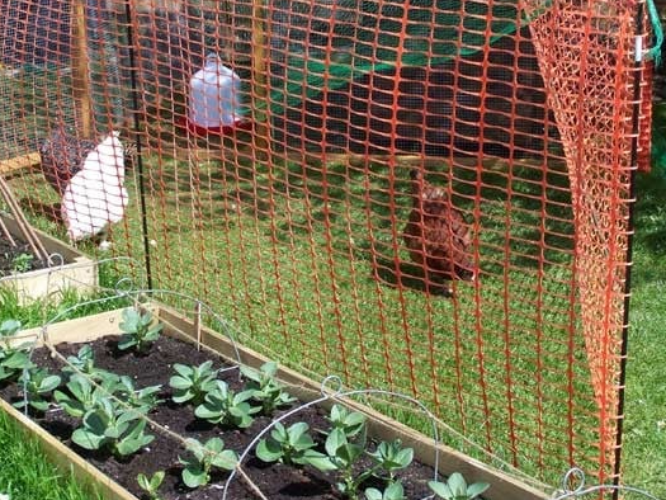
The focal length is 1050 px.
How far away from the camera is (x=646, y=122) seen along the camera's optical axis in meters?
6.46

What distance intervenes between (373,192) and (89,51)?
2.19 meters

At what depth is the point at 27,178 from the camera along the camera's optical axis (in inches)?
288

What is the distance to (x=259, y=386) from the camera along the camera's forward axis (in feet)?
12.4

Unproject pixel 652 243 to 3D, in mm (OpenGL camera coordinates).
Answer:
(1848, 40, -6076)

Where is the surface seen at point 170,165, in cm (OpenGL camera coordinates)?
(-126, 66, -818)

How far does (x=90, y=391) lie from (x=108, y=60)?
10.7ft

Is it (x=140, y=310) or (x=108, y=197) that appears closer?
(x=140, y=310)

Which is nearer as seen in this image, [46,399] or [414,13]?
[46,399]

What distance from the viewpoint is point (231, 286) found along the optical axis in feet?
15.8

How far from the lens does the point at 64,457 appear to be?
3344mm

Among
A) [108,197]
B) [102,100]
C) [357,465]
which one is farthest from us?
[102,100]

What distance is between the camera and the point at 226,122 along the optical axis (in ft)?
25.3

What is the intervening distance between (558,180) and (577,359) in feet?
10.2

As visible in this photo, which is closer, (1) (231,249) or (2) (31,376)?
(2) (31,376)

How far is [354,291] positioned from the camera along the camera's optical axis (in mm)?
4164

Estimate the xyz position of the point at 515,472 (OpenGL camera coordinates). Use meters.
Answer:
(0.59, -0.72, -3.38)

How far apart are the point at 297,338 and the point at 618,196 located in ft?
6.56

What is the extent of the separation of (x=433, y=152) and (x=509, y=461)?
4658 mm

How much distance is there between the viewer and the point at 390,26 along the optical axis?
22.9 ft

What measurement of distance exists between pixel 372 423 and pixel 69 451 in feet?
3.27

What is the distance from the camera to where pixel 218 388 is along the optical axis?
371cm

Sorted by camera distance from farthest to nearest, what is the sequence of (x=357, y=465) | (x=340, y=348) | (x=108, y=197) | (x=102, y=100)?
(x=102, y=100), (x=108, y=197), (x=340, y=348), (x=357, y=465)
